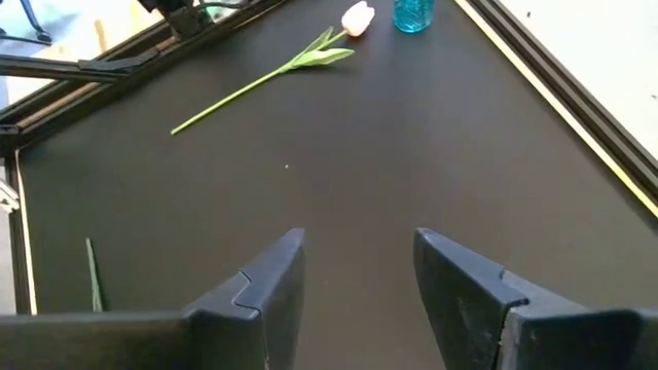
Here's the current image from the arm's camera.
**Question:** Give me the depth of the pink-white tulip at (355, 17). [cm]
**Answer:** 46.1 centimetres

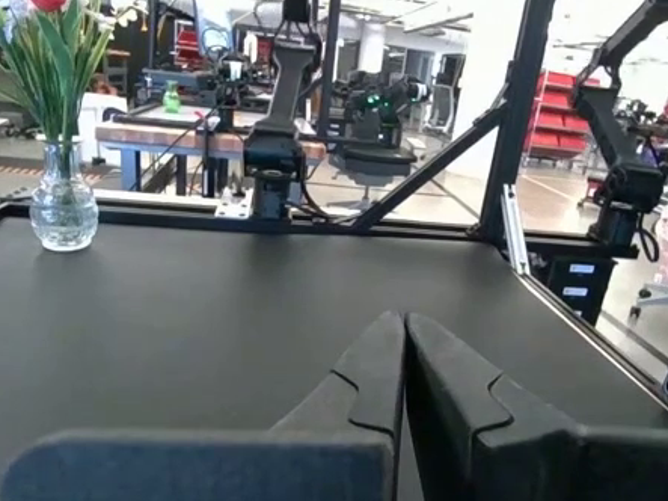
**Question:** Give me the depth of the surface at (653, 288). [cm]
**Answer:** 288.4 centimetres

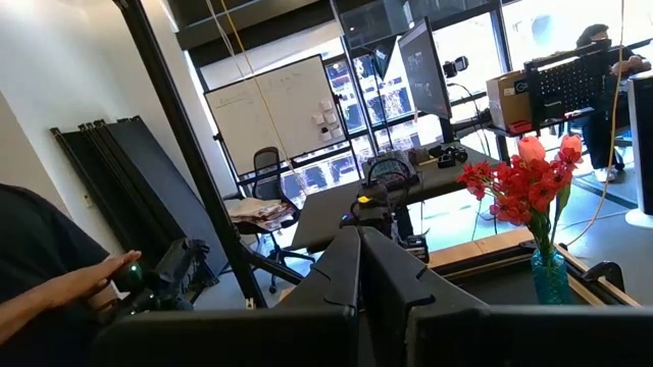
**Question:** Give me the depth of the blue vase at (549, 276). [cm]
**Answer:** 59.7 centimetres

